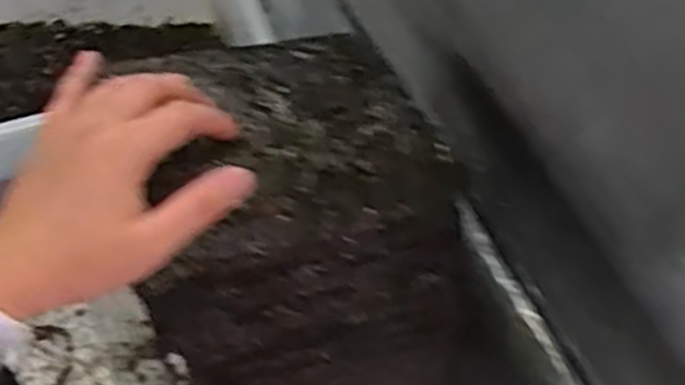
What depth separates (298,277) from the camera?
1.609 feet

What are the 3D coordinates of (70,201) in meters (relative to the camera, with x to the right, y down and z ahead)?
(-0.135, 0.005, 0.409)

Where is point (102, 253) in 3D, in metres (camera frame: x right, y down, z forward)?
(-0.117, 0.030, 0.404)

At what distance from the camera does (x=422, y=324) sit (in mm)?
574

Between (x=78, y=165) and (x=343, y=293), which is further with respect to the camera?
(x=343, y=293)

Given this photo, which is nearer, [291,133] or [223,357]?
[291,133]

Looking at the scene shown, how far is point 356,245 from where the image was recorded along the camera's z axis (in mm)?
483

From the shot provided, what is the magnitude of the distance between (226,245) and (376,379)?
0.696 feet

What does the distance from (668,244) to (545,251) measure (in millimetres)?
226

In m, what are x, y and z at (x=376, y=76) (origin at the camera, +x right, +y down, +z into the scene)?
(0.020, -0.071, 0.520)

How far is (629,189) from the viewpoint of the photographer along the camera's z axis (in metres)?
0.336

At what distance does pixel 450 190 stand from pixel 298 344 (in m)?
0.151

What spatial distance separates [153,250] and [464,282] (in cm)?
22.1

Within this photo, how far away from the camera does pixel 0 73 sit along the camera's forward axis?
842 millimetres

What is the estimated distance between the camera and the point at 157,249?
41.2 cm

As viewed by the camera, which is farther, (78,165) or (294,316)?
(294,316)

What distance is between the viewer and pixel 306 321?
532mm

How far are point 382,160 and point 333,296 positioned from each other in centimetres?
9.2

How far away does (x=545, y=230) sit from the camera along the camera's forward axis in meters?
0.546

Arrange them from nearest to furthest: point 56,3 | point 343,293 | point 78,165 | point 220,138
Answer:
point 78,165, point 220,138, point 343,293, point 56,3

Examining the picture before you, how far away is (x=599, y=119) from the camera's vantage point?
1.121 ft

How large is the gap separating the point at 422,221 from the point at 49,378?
374 millimetres

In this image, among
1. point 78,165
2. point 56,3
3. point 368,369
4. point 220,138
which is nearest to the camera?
point 78,165
